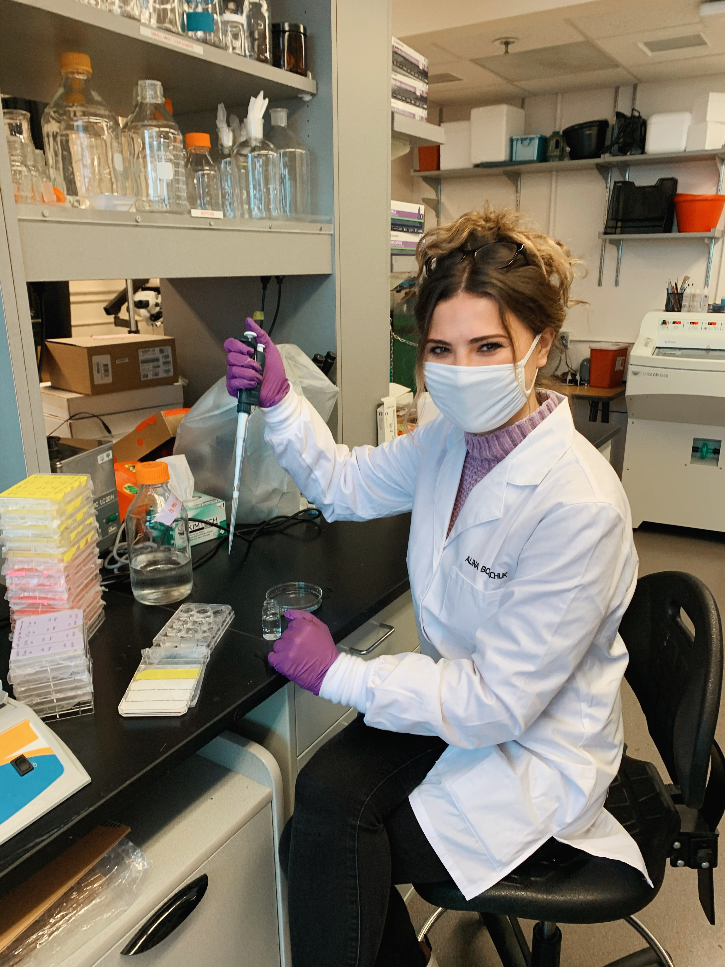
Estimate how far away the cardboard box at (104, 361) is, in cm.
183.5
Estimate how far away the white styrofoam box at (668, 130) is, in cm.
359.2
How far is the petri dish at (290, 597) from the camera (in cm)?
117.2
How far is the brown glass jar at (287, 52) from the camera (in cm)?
149.1
